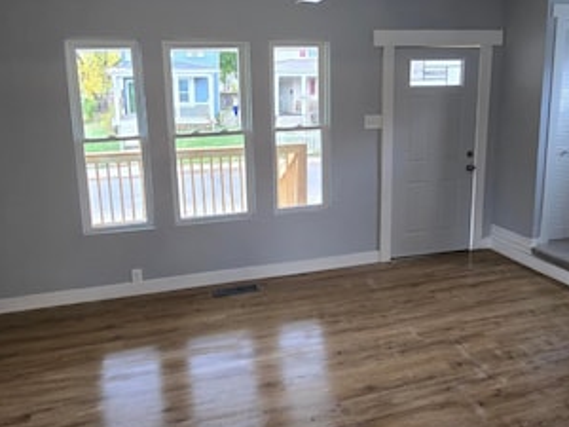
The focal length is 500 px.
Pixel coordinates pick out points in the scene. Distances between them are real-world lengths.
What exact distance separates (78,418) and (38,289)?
1552 mm

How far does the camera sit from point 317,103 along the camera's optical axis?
14.0 ft

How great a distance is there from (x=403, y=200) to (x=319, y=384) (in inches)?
91.8

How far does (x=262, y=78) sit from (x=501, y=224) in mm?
2784

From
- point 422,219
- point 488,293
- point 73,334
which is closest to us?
point 73,334

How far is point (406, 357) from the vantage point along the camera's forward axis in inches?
127

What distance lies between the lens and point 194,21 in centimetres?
375

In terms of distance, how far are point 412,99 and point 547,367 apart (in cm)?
247

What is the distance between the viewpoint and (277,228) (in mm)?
4398

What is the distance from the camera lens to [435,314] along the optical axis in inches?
150

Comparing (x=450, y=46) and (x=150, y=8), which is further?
(x=450, y=46)

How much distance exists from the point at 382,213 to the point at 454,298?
102cm

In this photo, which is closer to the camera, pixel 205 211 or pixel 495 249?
pixel 205 211

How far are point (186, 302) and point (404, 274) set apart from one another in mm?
1936

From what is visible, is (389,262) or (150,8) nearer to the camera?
(150,8)

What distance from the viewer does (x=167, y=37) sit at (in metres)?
3.71

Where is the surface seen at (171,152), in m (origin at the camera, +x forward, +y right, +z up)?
(3.92, -0.90, 0.49)

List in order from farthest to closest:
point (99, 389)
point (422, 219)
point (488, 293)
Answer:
point (422, 219)
point (488, 293)
point (99, 389)

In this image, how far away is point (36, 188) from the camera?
12.1 ft

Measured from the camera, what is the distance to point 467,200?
197 inches

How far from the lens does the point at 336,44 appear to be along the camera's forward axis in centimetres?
417

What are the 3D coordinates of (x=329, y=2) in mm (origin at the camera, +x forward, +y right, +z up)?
(4043, 364, 1744)

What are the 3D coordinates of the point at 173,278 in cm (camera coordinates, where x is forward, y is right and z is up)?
(420, -94, -53)
